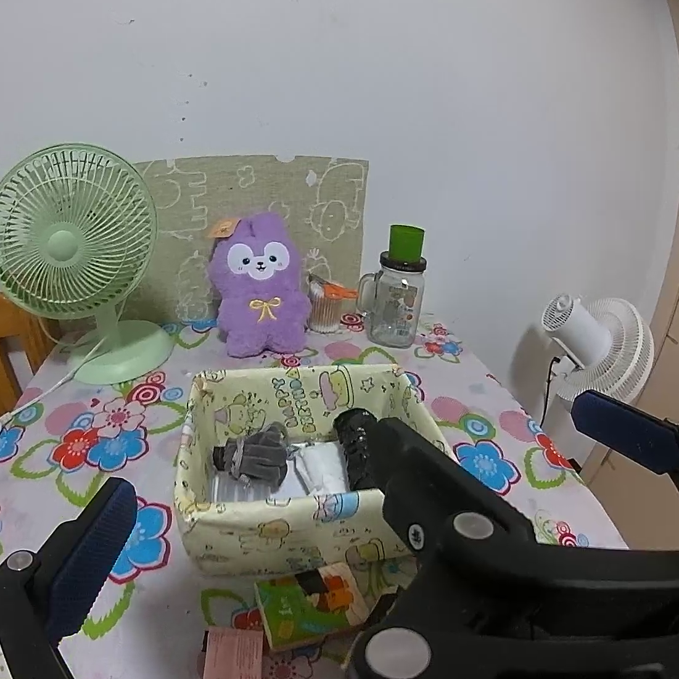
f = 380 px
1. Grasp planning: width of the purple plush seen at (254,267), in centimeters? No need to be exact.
About 12 centimeters.
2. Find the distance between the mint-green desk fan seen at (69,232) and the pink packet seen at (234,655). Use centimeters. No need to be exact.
About 42 centimeters.
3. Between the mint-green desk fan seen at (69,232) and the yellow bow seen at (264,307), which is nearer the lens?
The mint-green desk fan.
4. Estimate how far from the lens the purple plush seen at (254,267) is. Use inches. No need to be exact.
About 21 inches.
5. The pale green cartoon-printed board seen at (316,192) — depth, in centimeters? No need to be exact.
About 57 centimeters.
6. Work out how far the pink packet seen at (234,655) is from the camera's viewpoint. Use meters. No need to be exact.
About 0.21 meters.
